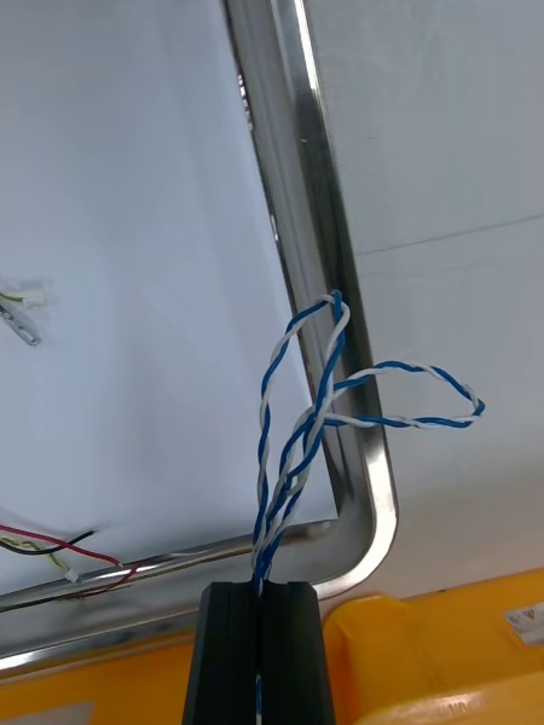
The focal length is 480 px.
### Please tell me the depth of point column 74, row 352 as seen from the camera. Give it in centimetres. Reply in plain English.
The depth is 20.0 cm.

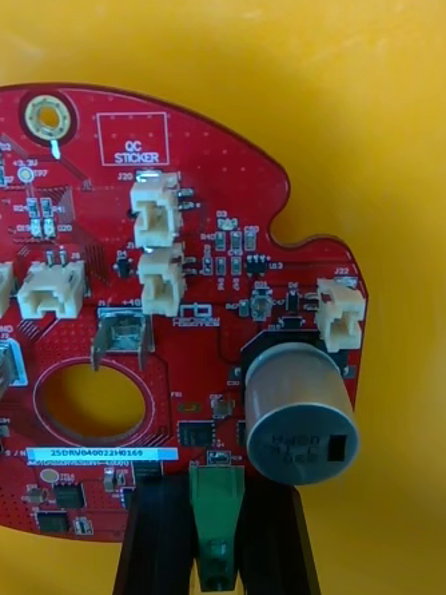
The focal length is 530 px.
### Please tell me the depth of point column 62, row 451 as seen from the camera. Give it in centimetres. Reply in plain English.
The depth is 9.8 cm.

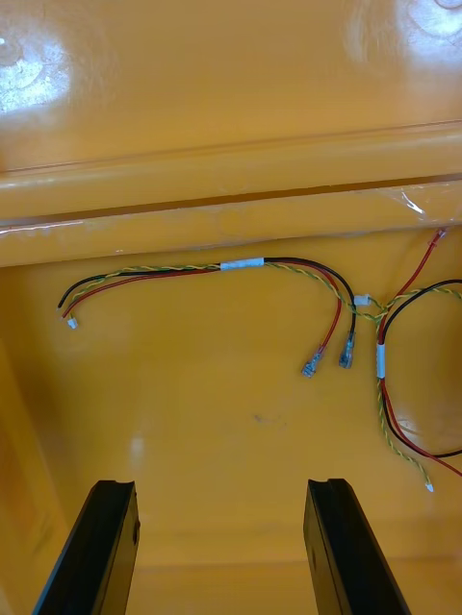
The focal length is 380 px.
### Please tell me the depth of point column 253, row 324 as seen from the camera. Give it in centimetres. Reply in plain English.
The depth is 22.6 cm.

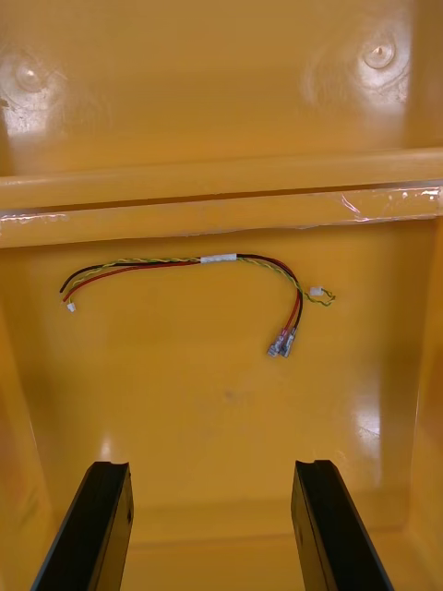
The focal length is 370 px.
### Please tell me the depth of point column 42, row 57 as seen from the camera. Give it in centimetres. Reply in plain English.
The depth is 21.1 cm.

